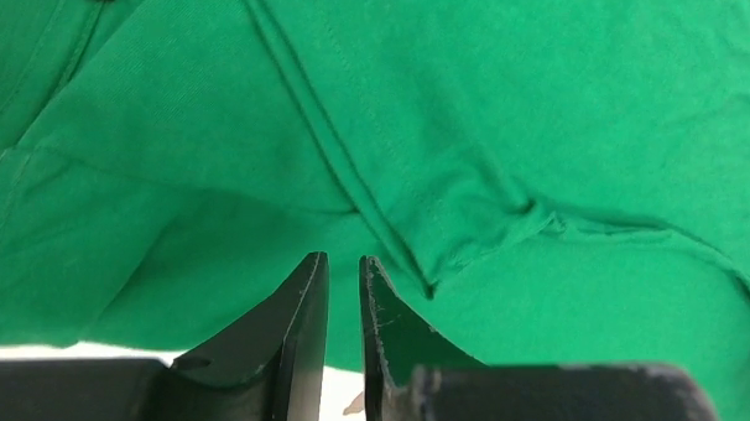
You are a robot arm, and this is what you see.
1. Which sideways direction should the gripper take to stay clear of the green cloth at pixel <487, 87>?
left
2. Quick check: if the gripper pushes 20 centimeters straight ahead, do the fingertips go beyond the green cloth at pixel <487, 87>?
yes
